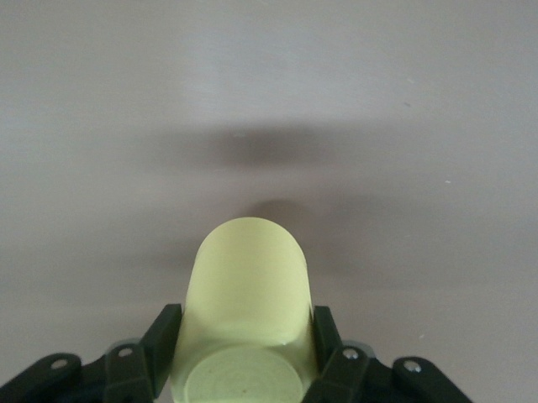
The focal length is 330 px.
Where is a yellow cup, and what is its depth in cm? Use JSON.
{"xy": [245, 346], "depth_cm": 11.1}
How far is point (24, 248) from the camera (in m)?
0.262
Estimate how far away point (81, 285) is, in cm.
27.0
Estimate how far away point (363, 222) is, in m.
0.258
